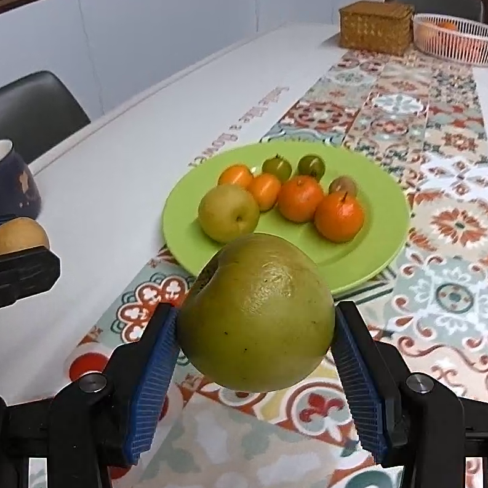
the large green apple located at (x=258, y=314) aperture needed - 0.044 m
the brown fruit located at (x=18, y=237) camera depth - 0.129 m
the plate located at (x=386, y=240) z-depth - 0.293 m
